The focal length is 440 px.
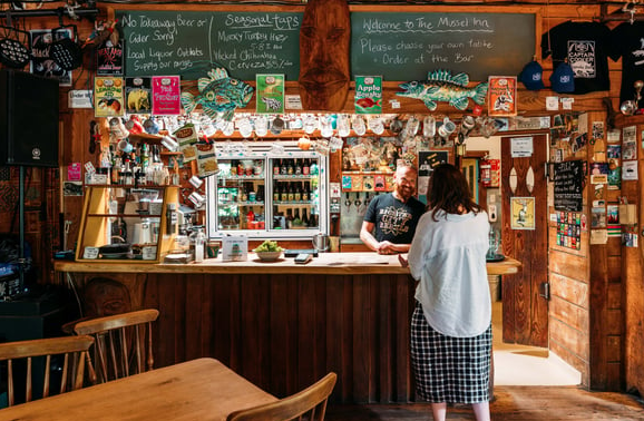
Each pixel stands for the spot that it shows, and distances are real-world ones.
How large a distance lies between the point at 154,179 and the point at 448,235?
7.82 feet

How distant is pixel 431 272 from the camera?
7.97 feet

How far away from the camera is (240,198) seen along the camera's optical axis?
6.16 meters

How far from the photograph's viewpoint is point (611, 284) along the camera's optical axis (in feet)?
11.6

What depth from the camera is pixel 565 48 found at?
3484 millimetres

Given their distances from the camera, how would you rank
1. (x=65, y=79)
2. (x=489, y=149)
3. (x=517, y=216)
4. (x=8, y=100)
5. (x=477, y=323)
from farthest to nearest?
(x=489, y=149) → (x=517, y=216) → (x=65, y=79) → (x=8, y=100) → (x=477, y=323)

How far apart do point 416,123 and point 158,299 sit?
2.67 meters

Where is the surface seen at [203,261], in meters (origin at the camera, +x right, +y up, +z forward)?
(-0.89, -0.38, 3.34)

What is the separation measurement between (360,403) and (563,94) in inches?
111

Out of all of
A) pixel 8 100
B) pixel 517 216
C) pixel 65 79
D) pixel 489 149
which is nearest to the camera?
pixel 8 100

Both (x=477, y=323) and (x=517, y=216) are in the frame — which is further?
(x=517, y=216)

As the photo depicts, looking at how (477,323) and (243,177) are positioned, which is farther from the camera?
(243,177)

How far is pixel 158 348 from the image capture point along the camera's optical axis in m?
3.29

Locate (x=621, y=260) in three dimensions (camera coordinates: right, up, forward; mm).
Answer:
(2371, -392, 3525)

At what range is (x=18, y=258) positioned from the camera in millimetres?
3187

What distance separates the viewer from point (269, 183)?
19.9 feet

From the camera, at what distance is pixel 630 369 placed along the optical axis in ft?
11.3

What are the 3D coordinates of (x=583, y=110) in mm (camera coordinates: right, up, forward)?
(2076, 793, 3510)

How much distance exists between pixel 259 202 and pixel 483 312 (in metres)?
4.17

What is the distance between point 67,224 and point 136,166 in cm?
77

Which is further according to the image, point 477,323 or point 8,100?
point 8,100

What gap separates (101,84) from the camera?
11.3 feet

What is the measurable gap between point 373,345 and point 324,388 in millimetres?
2024
